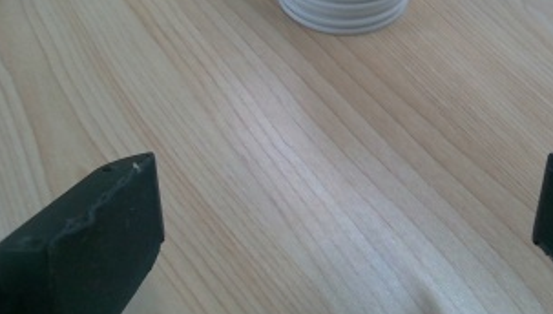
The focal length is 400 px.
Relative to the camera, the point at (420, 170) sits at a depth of 15.7 cm.
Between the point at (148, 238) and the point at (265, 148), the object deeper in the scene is the point at (265, 148).
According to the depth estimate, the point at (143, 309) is 13.9 cm from the camera.
